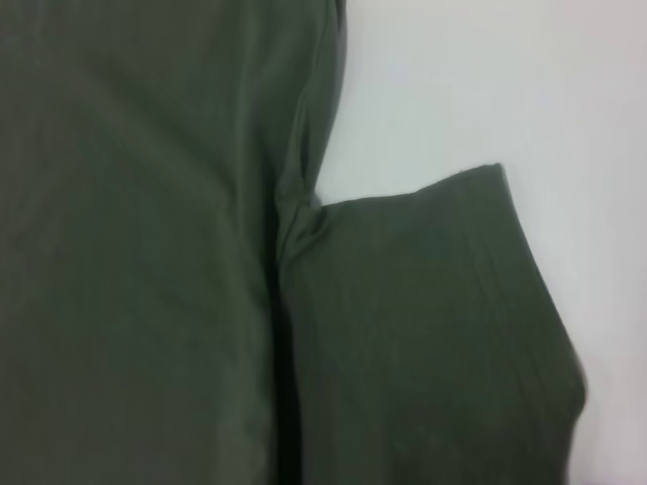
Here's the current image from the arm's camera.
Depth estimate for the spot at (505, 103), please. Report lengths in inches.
approx. 10.2 in
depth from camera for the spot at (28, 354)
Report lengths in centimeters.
approx. 32.3 cm
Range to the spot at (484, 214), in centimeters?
approx. 24.6 cm
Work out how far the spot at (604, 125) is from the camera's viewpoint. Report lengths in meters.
approx. 0.239 m
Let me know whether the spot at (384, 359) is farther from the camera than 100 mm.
yes
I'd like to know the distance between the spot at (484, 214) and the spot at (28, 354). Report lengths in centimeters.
approx. 24.3 cm
